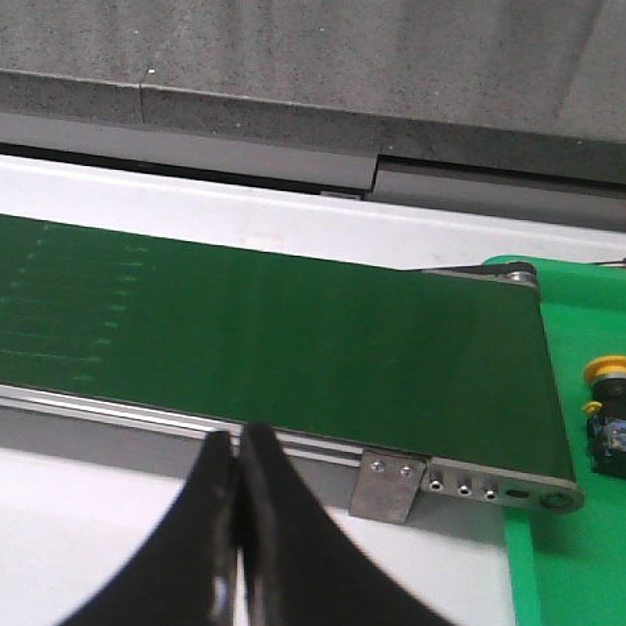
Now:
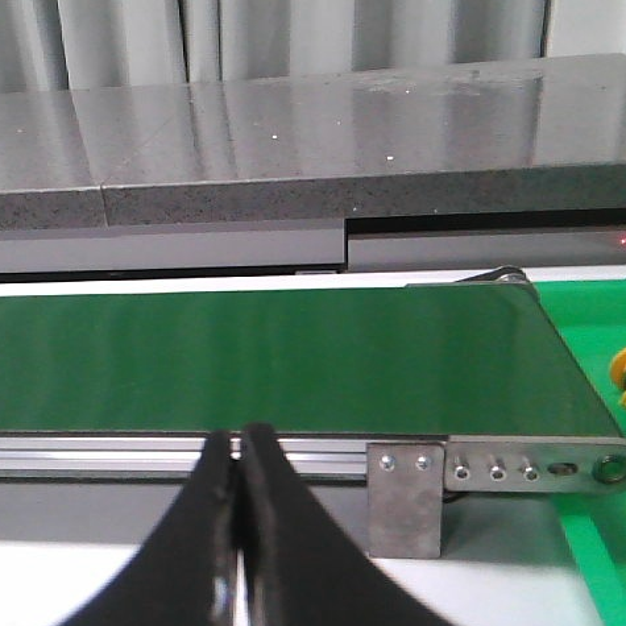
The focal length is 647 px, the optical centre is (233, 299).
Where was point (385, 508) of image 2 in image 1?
[368, 490]
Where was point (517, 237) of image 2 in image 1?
[541, 193]
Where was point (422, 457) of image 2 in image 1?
[406, 467]
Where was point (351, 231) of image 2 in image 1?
[382, 160]
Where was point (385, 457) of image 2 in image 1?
[376, 462]
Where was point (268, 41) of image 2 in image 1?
out of view
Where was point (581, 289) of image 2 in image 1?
[584, 274]
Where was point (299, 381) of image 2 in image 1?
[315, 373]
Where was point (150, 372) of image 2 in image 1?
[185, 341]
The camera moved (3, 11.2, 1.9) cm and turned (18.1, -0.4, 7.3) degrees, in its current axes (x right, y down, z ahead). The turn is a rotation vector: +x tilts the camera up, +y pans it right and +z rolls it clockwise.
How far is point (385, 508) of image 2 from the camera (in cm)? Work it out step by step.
Same point in image 1: (368, 490)
Lens distortion: small
Without the rotation = (368, 490) rotated by (-18.1, 0.4, -7.3) degrees = (436, 720)
Shift in y = 720 - 508 = 212 px
Pixels from centre = 720 - 299 = 421 px
Depth = (focal length × move down - pixels from centre × move ahead) / shift = (647 × 11.2 - 421 × 1.9) / 212 = (7246.4 - 799.9) / 212 = 6446.5 / 212 = 30.4 cm
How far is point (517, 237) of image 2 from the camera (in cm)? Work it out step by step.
Same point in image 1: (541, 193)
Lens distortion: small
Without the rotation = (541, 193) rotated by (-18.1, 0.4, -7.3) degrees = (540, 360)
Shift in y = 360 - 237 = 123 px
Pixels from centre = 360 - 299 = 61 px
Depth = (focal length × move down - pixels from centre × move ahead) / shift = (647 × 11.2 - 61 × 1.9) / 123 = (7246.4 - 115.9) / 123 = 7130.5 / 123 = 58.0 cm
